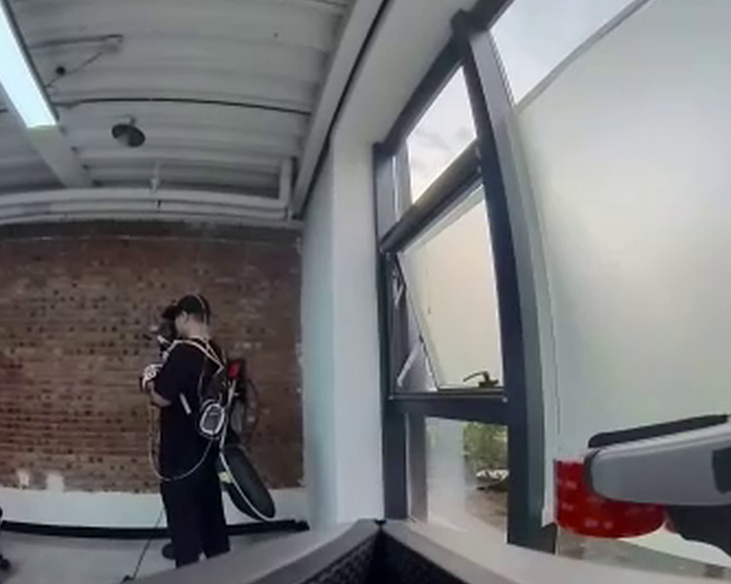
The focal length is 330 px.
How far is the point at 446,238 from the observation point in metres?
1.478

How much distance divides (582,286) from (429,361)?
963 mm

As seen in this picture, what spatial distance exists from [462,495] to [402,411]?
48.7cm

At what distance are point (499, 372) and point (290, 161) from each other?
2268 mm

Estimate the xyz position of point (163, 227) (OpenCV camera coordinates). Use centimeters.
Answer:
(-168.2, -59.2, 258.8)

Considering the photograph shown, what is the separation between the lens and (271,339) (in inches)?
103.73

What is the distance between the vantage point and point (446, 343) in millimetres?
1462

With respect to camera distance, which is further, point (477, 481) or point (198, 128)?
point (198, 128)

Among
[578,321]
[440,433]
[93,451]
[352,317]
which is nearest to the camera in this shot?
[578,321]

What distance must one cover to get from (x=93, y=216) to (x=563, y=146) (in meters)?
3.169

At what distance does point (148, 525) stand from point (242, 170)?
2.948 metres

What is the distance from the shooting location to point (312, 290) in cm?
230.5

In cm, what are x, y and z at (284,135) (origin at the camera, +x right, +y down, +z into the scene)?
(-58.2, -115.1, 234.2)

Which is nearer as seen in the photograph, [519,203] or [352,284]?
[519,203]

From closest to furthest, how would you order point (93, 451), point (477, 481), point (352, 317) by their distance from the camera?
point (477, 481), point (352, 317), point (93, 451)

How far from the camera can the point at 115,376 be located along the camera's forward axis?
7.025ft

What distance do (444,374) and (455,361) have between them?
10.9cm

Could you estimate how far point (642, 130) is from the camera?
2.018 ft

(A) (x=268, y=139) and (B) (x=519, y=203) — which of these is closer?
(B) (x=519, y=203)

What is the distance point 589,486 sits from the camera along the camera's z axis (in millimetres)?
126

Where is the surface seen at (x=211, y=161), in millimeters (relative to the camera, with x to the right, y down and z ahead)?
(-1224, -1084, 2544)

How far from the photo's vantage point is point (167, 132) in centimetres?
215.9

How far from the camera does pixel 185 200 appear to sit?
7.634ft
